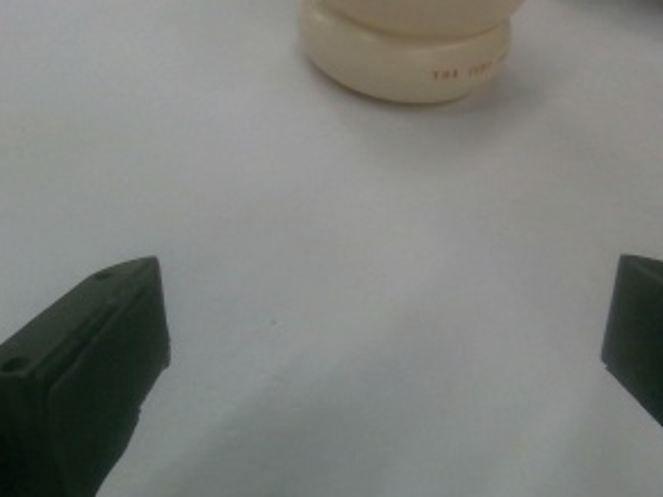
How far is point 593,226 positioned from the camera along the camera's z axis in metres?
0.190

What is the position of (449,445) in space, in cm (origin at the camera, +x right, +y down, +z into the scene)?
(3.2, 5.4, 13.4)

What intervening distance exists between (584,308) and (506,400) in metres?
0.047

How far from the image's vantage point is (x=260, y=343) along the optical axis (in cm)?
14.8

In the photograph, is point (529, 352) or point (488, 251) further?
point (488, 251)

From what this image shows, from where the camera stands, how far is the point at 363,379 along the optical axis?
5.66 inches

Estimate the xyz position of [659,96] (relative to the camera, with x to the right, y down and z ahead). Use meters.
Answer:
(0.171, -0.079, 0.254)

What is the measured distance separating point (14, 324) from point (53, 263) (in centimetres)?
2.3

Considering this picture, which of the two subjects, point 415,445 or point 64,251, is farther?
point 64,251

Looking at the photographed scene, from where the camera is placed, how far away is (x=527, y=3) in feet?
1.012

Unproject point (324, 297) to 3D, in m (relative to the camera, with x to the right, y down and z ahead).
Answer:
(-0.002, 0.016, 0.160)

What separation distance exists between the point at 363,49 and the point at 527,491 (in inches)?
6.65

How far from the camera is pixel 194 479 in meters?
0.124

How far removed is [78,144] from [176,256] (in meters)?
0.070

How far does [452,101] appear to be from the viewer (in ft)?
0.765

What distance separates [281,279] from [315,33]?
11.8cm

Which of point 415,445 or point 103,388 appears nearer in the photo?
point 103,388

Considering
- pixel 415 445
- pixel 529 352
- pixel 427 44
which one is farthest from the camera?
pixel 427 44

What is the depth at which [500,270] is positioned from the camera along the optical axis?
0.173 metres

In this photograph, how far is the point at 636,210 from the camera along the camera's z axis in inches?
7.78

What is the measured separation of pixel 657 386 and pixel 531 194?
127 mm

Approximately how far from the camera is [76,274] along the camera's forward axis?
157 mm

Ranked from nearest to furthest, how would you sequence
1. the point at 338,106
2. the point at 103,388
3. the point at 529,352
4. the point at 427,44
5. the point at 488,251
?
1. the point at 103,388
2. the point at 529,352
3. the point at 488,251
4. the point at 427,44
5. the point at 338,106
